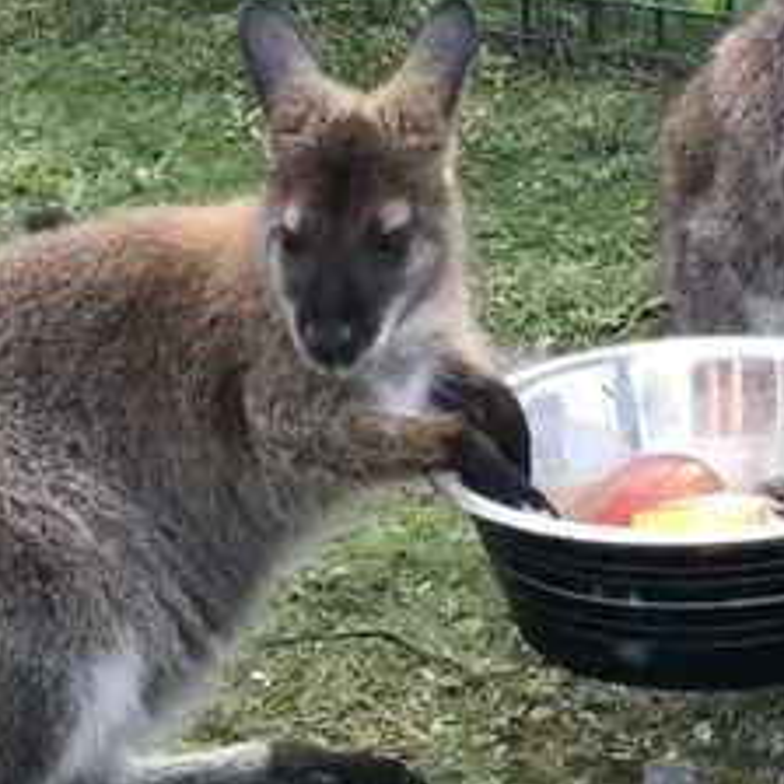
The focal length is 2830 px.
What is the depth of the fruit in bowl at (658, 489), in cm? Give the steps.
Opposite edges: (581, 519), (715, 470)
Real size ~ 19.5 cm
Size in pixels = sqrt((715 - 581)**2 + (519 - 470)**2) = 143 px
Depth = focal length * real size / size in pixels = 2830 * 19.5 / 143 = 385.9 cm
